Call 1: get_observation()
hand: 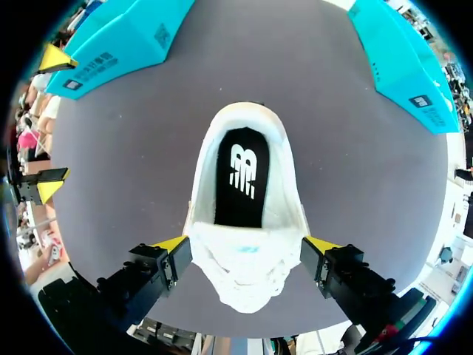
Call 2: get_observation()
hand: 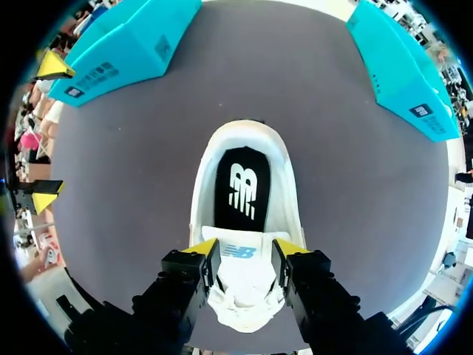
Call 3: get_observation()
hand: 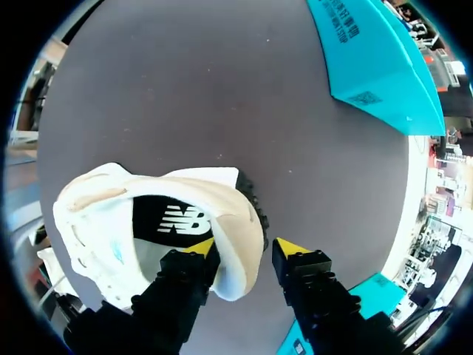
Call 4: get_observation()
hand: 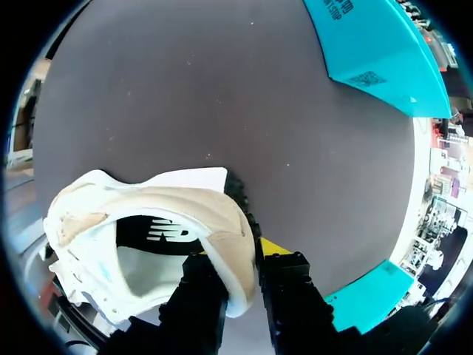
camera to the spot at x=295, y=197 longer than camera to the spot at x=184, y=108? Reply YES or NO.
YES
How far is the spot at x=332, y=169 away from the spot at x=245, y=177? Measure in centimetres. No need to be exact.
11cm
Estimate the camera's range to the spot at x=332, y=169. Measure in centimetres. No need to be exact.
18cm
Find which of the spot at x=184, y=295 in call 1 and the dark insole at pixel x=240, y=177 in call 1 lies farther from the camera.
the spot at x=184, y=295 in call 1
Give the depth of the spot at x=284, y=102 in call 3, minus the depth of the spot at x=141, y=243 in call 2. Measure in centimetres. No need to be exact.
-4cm
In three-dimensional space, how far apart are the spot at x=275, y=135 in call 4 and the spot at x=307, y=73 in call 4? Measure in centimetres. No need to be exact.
9cm
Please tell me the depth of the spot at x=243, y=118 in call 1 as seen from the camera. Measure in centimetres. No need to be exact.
9cm
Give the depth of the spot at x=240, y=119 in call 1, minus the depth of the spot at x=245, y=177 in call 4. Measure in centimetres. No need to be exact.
-7cm
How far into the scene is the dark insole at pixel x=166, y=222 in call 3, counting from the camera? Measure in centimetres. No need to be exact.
13cm
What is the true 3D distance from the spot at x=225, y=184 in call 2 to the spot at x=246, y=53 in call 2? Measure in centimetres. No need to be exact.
23cm
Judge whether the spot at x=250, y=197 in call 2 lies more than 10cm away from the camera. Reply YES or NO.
YES
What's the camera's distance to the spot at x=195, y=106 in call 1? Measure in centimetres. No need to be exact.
20cm
